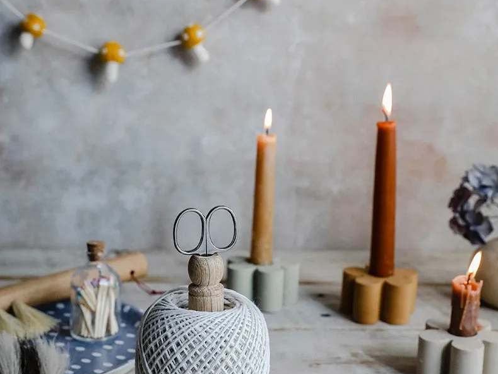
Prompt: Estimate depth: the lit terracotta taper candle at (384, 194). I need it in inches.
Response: The lit terracotta taper candle at (384, 194) lies at roughly 41.8 in from the camera.

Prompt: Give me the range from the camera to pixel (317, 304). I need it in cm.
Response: Pixel (317, 304) has a depth from the camera of 111.9 cm.

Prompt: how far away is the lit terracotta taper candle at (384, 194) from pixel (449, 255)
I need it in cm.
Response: Taking depth into account, pixel (449, 255) and the lit terracotta taper candle at (384, 194) are 26.5 cm apart.

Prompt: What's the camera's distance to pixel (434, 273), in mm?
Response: In this image, the depth of pixel (434, 273) is roughly 1227 mm.

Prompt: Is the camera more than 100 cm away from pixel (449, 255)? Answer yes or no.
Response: yes

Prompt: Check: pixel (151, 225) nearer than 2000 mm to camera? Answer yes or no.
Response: yes

